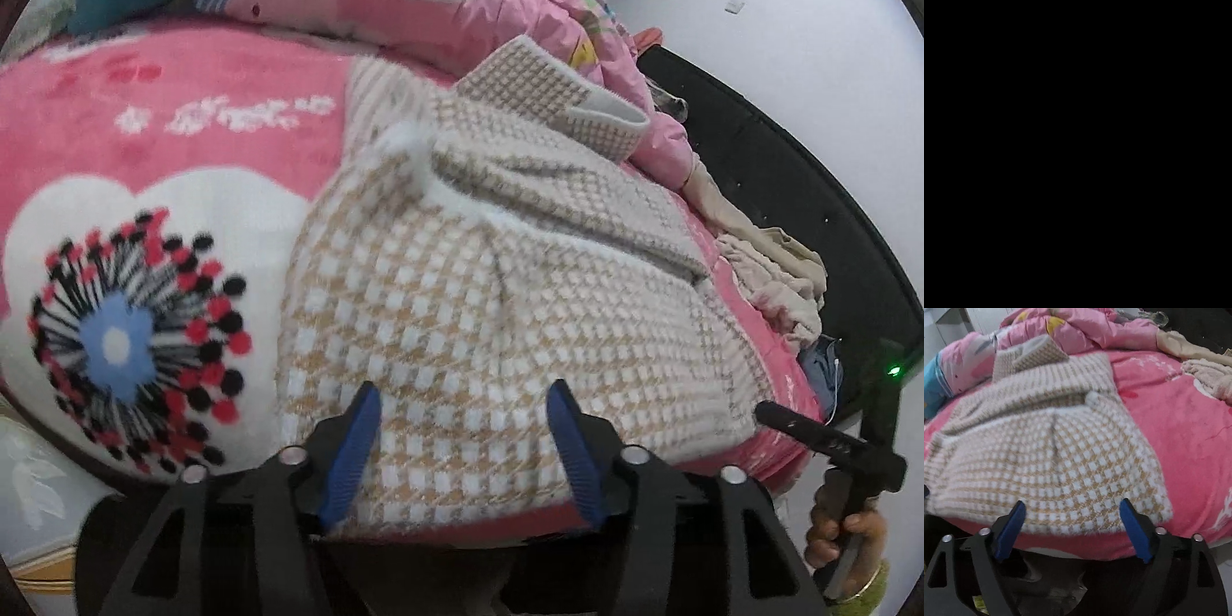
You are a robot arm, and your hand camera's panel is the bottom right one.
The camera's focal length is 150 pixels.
sensor-to-point at (1162, 427) distance: 17.4 cm
Distance (the point at (1162, 427), the sweater seen at (1049, 459)): 15.6 cm
the sweater seen at (1049, 459) depth (from camera): 16.0 cm
camera depth of the point at (1169, 539): 6.2 cm
the point at (1154, 470) depth estimate: 11.7 cm
